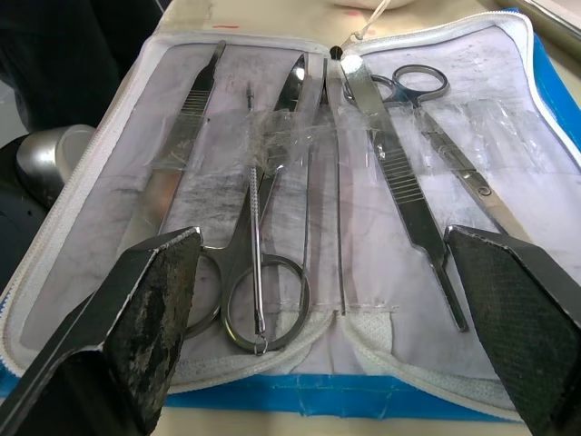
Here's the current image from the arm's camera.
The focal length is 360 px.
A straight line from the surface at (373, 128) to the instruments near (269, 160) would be 41 mm long.
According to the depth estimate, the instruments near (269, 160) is 122 mm from the camera.
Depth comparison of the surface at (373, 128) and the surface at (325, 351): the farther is the surface at (373, 128).
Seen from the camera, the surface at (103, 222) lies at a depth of 107 mm.
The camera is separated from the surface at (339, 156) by 123 mm.
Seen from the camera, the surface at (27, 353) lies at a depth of 82 mm.
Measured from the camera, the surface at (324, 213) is 110 mm away.
